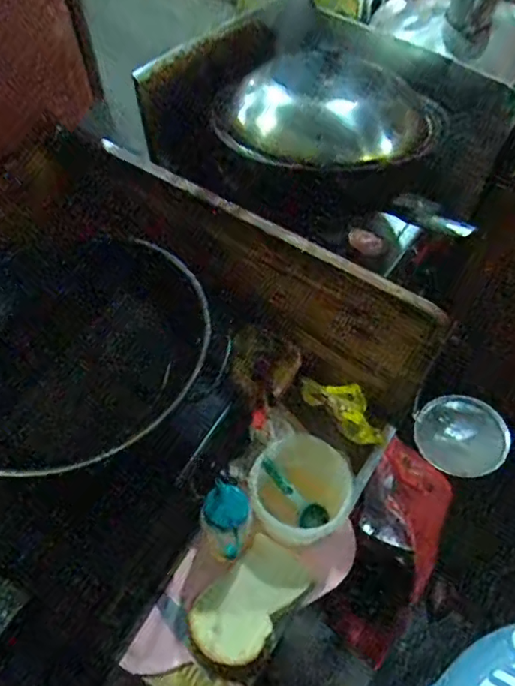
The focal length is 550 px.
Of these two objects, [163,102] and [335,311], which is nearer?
[335,311]

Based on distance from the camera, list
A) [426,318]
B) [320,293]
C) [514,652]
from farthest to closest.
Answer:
1. [320,293]
2. [426,318]
3. [514,652]

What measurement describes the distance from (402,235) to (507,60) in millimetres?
447

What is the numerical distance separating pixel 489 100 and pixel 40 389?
799 millimetres

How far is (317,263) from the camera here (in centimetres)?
62.5

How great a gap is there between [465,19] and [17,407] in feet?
3.213

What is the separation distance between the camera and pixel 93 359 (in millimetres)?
718

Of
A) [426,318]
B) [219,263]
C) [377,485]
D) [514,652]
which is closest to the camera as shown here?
[514,652]

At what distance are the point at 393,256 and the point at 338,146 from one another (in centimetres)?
26.4

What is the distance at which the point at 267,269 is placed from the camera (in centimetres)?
69.0

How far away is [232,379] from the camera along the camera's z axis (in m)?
0.730

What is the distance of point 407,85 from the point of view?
81.2 cm

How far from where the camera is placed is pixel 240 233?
2.193 feet

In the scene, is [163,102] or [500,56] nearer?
[163,102]

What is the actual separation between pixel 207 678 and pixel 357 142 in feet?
2.273

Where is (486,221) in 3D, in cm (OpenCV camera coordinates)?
(41.1, -21.8, 98.3)

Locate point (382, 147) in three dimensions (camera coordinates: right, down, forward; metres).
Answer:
(0.172, -0.269, 0.752)

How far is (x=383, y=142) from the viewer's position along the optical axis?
0.749m

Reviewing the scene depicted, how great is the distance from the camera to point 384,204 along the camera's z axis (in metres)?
0.771

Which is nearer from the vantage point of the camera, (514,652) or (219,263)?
(514,652)

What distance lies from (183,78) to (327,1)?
0.638 metres

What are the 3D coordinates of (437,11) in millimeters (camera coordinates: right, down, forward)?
(332, -612, 1012)

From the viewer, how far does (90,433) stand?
704 millimetres
